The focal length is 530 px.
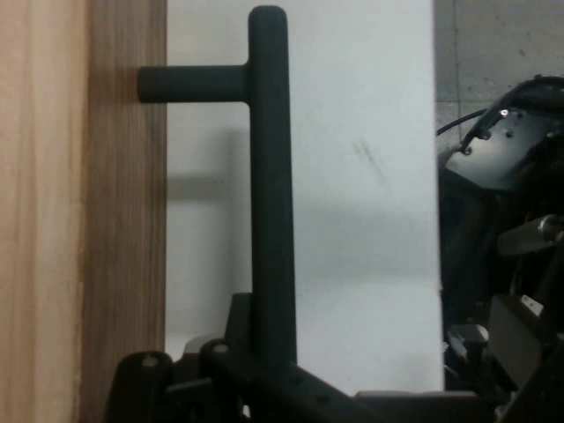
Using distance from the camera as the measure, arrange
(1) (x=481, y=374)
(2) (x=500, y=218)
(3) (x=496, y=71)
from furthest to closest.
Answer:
(3) (x=496, y=71)
(2) (x=500, y=218)
(1) (x=481, y=374)

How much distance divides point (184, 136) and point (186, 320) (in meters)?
0.091

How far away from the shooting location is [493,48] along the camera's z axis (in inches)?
34.63

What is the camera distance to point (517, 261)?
0.658 meters

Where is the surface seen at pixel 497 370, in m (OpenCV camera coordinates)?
(0.249, 0.186, 0.624)

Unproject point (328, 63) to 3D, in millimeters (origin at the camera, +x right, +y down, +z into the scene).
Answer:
(24, -76, 275)

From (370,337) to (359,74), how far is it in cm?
13.2

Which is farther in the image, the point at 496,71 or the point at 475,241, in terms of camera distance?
the point at 496,71

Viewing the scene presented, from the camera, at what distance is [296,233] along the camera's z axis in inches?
10.38

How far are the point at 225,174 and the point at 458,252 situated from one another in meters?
0.489

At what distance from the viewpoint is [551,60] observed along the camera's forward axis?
87.7cm

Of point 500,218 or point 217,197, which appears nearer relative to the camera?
point 217,197

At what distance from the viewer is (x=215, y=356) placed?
0.123m

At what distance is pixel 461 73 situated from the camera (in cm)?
87.3

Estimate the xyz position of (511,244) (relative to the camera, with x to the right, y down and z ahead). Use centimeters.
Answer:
(27.8, 4.1, 65.4)

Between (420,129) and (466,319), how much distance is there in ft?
1.341

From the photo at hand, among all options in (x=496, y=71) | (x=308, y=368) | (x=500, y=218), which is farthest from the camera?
(x=496, y=71)

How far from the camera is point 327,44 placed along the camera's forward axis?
0.277 meters

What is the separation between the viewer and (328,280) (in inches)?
10.25

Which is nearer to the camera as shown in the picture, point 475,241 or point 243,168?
point 243,168

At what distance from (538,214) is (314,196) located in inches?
19.84

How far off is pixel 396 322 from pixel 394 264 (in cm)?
2.8

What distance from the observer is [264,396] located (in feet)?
0.356
